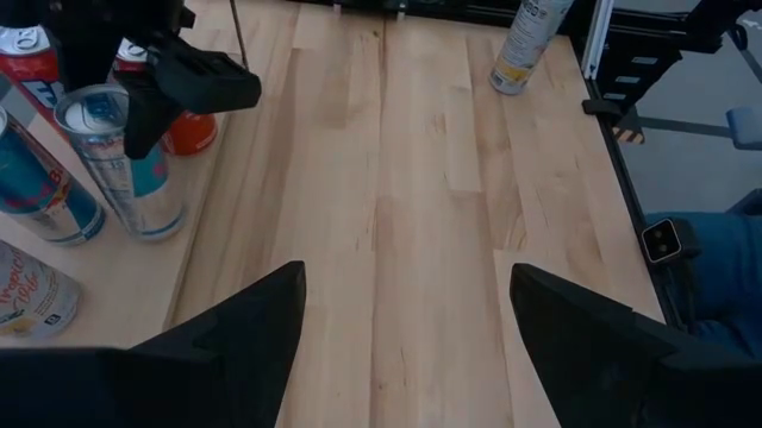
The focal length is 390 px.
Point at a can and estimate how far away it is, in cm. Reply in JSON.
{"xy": [138, 189], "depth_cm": 30.6}
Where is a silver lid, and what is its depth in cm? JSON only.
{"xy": [22, 41], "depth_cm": 31.1}
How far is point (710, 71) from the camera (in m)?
2.052
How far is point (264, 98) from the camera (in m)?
0.531
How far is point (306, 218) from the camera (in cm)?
44.7
